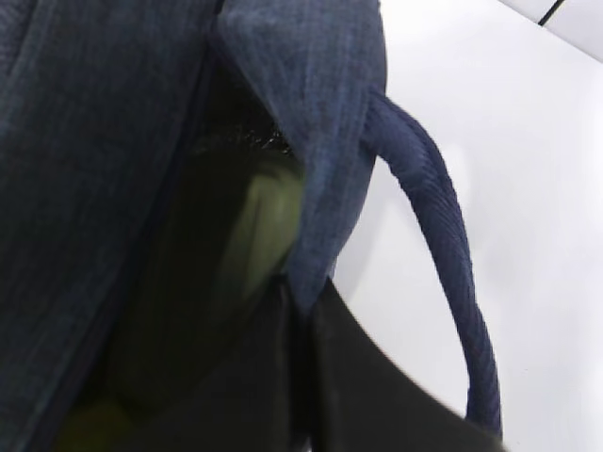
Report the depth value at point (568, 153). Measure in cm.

About 32.2cm

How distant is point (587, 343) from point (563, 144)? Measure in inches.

About 5.2in

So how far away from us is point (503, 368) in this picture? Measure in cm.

About 28.8cm

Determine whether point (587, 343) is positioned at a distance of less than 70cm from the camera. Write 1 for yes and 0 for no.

1

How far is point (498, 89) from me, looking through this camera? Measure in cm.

About 33.4cm

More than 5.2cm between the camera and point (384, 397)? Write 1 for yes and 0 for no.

1

